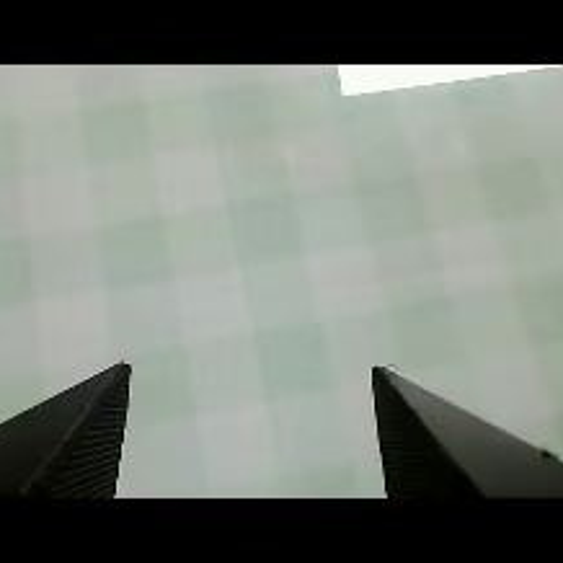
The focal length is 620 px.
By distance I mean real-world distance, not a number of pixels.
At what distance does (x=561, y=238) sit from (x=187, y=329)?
235 millimetres

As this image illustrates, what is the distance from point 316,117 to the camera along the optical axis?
0.397m

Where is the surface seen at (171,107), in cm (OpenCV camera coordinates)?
(-6.9, -11.0, 39.0)

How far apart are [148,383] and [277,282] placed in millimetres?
93

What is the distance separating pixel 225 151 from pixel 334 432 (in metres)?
0.181

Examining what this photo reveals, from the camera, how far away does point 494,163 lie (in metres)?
0.399

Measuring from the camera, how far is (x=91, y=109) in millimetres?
384

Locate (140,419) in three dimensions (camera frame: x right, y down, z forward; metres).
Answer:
(-0.076, 0.075, 0.334)

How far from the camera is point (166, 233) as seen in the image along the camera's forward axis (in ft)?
1.200

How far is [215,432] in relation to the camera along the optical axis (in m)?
0.336

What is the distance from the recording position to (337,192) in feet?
1.258

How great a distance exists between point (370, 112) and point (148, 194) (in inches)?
5.94

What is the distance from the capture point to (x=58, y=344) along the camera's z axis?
0.341m

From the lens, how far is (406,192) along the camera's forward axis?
0.388 meters

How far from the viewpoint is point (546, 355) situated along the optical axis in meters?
0.366

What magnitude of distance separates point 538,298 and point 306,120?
179mm

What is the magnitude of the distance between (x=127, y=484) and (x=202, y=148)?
0.201 m

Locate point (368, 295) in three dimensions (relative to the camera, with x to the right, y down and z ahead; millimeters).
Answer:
(51, 8, 367)
